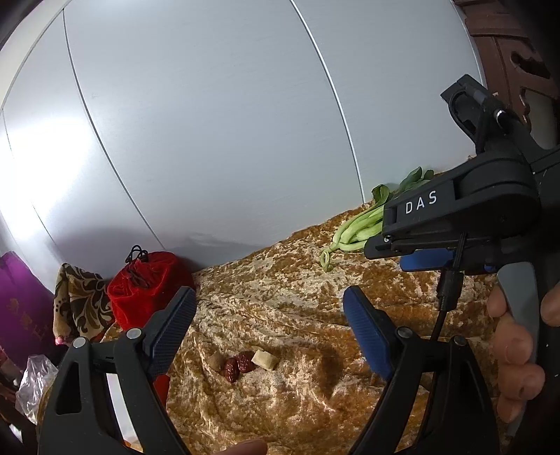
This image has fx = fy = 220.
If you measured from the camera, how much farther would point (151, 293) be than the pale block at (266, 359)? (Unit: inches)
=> Around 3.2 inches.
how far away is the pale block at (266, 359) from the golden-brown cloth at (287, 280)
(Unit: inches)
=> Around 4.9 inches.
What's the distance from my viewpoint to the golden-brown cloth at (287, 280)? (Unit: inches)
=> Around 11.8 inches.
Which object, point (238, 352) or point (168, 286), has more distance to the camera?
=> Point (168, 286).
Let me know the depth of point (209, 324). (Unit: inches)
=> Around 11.1 inches.
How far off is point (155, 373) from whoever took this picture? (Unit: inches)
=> Around 2.3 inches.
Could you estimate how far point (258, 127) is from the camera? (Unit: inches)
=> Around 11.4 inches.
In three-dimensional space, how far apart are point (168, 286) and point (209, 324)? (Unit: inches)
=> Around 3.4 inches.
